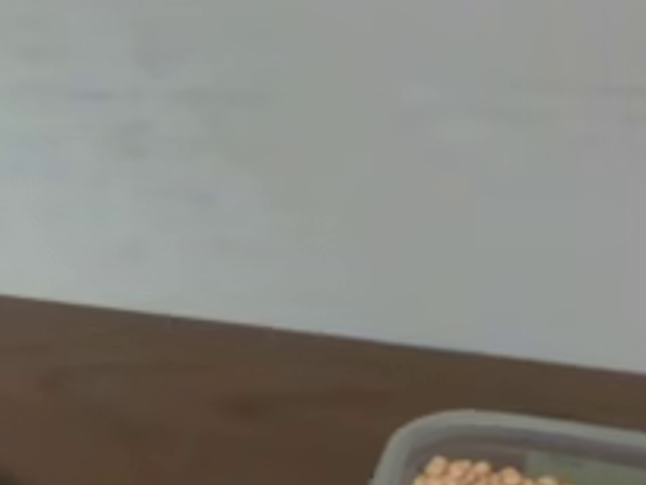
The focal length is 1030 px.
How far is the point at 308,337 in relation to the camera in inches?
25.37

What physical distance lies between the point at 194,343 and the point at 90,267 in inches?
3.59

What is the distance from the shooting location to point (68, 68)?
24.29 inches

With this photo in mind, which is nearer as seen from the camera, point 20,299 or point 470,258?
point 470,258

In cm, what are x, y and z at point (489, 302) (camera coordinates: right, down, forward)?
(9.0, 3.6, 62.9)

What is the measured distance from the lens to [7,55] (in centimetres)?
62.0

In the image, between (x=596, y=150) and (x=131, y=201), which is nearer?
(x=596, y=150)

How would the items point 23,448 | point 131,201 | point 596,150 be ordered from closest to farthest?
1. point 23,448
2. point 596,150
3. point 131,201

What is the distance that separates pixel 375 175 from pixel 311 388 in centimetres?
12.7

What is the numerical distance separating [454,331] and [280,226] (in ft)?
0.387

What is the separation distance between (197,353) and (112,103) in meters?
0.160

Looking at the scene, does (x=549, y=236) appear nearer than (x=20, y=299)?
Yes

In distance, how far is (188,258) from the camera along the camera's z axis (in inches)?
25.37

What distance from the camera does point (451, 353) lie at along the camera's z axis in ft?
2.083

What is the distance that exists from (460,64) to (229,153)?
134 mm

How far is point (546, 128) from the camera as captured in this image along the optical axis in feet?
1.953

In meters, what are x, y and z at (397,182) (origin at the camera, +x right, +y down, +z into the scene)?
(0.038, -0.033, 0.614)

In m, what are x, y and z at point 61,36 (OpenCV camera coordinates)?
(-0.156, -0.125, 0.612)

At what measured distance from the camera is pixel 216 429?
0.527 m

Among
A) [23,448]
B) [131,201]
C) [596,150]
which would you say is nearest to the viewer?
[23,448]

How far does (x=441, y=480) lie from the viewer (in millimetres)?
389

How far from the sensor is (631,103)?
0.586 m
